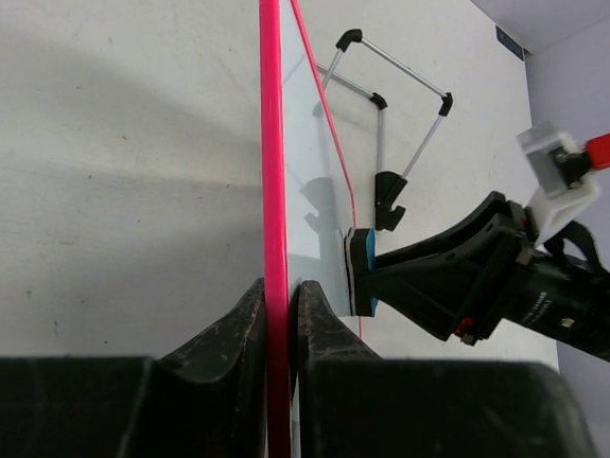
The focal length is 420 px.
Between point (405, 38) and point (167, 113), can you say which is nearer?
point (167, 113)

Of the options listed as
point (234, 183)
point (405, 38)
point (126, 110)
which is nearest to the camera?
point (126, 110)

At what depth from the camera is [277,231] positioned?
122 millimetres

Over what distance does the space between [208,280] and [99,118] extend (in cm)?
15.4

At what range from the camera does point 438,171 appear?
60.1cm

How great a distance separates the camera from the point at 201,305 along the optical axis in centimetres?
34.5

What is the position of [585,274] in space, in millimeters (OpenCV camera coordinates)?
(192, 31, 283)

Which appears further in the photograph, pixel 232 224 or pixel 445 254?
pixel 232 224

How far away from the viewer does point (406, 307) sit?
1.063 ft

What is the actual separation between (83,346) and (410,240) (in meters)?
0.386

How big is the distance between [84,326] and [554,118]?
3.042ft

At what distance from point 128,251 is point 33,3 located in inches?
7.61

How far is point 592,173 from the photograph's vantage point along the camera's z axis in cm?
25.1

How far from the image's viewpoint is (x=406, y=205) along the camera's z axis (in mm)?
540

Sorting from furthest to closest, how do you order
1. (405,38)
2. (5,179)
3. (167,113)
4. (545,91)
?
(545,91) > (405,38) > (167,113) > (5,179)

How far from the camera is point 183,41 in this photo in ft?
1.240

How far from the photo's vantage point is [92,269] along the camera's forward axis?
11.78 inches

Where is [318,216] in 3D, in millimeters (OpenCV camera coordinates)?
(6, -5, 187)

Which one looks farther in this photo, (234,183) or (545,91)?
(545,91)

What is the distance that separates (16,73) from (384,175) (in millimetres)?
365

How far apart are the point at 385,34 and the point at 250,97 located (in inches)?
10.57

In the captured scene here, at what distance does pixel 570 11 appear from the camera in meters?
0.798

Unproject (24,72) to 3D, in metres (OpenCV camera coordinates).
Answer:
(-0.198, -0.111, 0.294)
